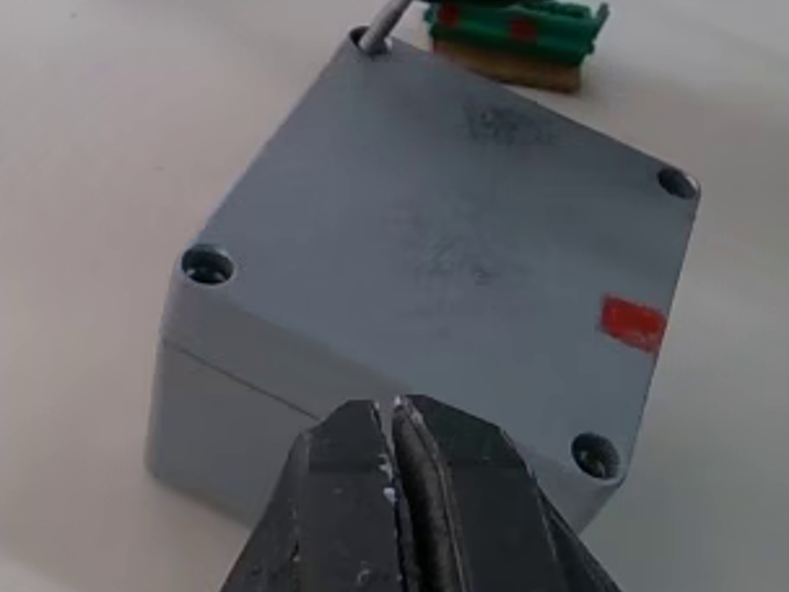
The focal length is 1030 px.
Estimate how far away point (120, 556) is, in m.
0.183
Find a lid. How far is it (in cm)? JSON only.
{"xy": [460, 234], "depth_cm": 16.8}
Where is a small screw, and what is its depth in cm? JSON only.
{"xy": [382, 27], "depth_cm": 18.9}
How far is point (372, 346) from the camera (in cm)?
15.1
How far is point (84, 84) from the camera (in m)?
0.252
